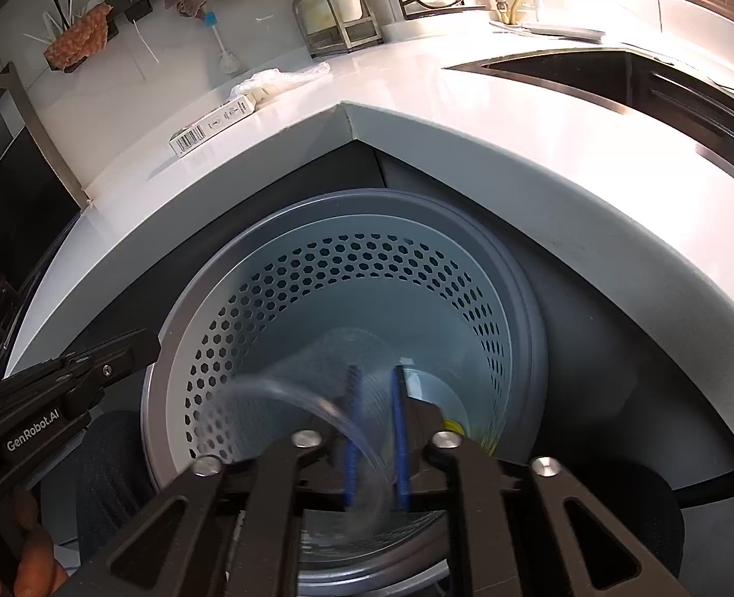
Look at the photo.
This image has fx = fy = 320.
Which is closer to where the photo was taken from, the spot at pixel (x=181, y=272) or the spot at pixel (x=428, y=55)? Tell me briefly.
Answer: Pretty sure it's the spot at pixel (x=181, y=272).
How far is the spot at pixel (x=509, y=312) from where the picture was taken? Tell me briefly.
Answer: That's 5.9 inches.
Compute the norm of the vector from the spot at pixel (x=509, y=312) to the spot at pixel (x=181, y=272). Tell me briefly.
Answer: About 10.0 inches.
Kindly provide the distance between the spot at pixel (x=362, y=192) and the spot at pixel (x=583, y=245). Tell me briefly.
Answer: Estimated: 6.6 inches.
please estimate depth for the spot at pixel (x=583, y=245)
Tell me briefly.
Answer: It's about 3.8 inches away.
please estimate depth for the spot at pixel (x=403, y=44)
Tell me briefly.
Answer: The depth is 15.8 inches.
What is the Euclidean distance between the spot at pixel (x=403, y=44) and the spot at pixel (x=564, y=91)? Tell me briefly.
Answer: They're about 15.5 inches apart.
